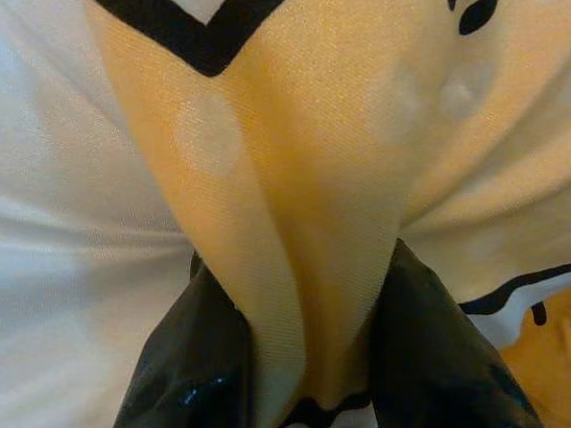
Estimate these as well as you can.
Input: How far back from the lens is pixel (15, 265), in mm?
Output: 92 mm
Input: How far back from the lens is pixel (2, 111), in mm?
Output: 81 mm
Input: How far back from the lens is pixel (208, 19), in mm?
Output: 54 mm
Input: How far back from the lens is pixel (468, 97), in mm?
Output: 74 mm
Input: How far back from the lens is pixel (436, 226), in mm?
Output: 91 mm
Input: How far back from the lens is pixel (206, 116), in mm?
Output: 57 mm
